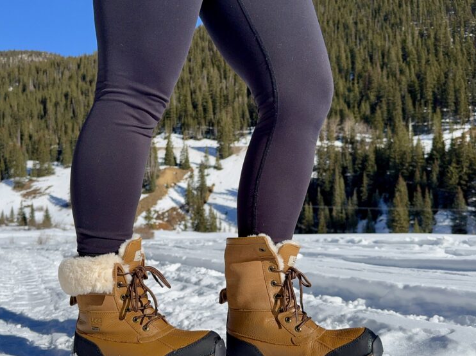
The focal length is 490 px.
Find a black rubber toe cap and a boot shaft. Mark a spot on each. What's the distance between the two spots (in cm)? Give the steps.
Black rubber toe cap: pixel (192, 352), depth ≈ 86.8 cm
Boot shaft: pixel (111, 295), depth ≈ 90.0 cm
Difference across the image ≈ 17.9 cm
Depth difference = 90.0 − 86.8 = 3.2 cm
Straight-line distance = √(difference across the image² + depth difference²) = √(17.9² + 3.2²) = 18.2 cm
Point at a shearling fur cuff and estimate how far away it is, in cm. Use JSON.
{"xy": [92, 272], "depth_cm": 87.7}
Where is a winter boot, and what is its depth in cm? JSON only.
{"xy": [128, 320], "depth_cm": 90.6}
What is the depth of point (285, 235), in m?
0.932
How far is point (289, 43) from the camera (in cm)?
92.5
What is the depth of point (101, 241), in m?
0.907
